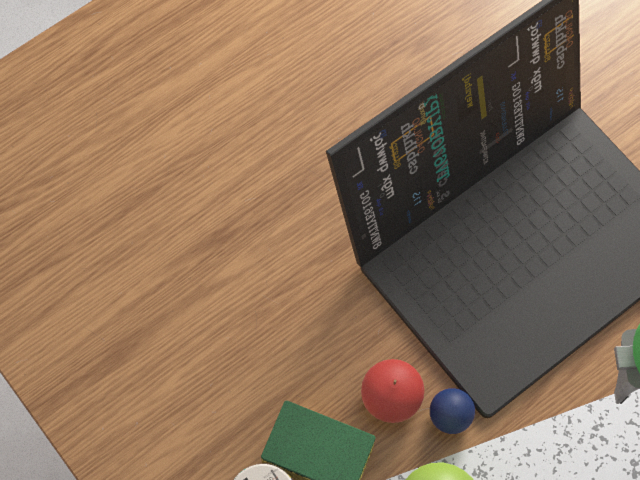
Operator: Measure the straight-line distance from the sponge at 316,446 to point 454,255.
Robot: About 0.25 m.
Operator: Measure the straight-line distance from point 399,417 to point 273,439.
Robot: About 0.12 m.
Operator: Measure the straight-line distance from point 635,400 to the ball at 452,411.
Robot: About 0.20 m.
